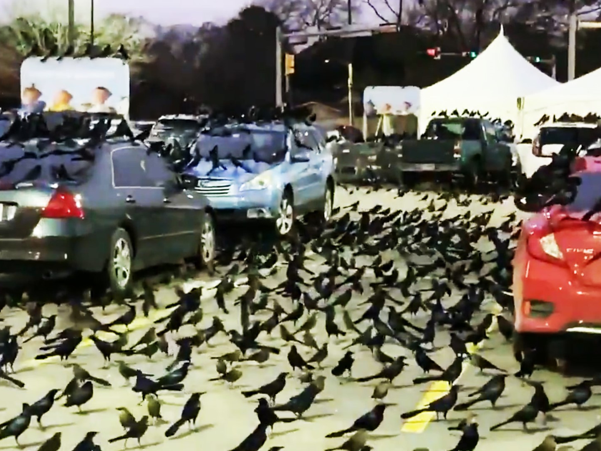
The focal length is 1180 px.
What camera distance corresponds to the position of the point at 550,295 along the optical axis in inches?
288

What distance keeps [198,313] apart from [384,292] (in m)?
1.91

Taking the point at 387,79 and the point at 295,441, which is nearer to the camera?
the point at 295,441

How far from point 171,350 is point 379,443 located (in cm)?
268

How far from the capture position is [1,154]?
1044cm

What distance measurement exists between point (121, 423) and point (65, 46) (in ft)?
123

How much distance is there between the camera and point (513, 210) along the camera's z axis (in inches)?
842

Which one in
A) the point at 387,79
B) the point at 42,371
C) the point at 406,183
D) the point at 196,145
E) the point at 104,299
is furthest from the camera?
the point at 387,79

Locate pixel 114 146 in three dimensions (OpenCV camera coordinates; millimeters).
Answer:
(-1701, -720, 10805)

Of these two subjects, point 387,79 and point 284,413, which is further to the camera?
point 387,79

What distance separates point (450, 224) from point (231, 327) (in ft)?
26.8

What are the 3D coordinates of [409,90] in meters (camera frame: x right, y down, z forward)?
(3.98, -4.90, 43.13)

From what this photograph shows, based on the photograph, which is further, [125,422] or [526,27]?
[526,27]

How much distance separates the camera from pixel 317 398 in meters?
7.19

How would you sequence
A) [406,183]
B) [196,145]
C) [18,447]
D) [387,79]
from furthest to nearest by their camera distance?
[387,79], [406,183], [196,145], [18,447]

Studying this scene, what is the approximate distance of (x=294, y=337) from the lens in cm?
890

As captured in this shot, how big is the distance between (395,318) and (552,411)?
2.25m

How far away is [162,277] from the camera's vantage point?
12.3m

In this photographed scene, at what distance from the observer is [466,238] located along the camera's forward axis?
1479cm

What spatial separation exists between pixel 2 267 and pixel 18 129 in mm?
4137

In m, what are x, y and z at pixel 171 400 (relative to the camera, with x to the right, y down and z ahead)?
(-0.78, 1.06, 7.14)

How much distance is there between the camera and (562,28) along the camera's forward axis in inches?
2966

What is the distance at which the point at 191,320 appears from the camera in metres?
9.12
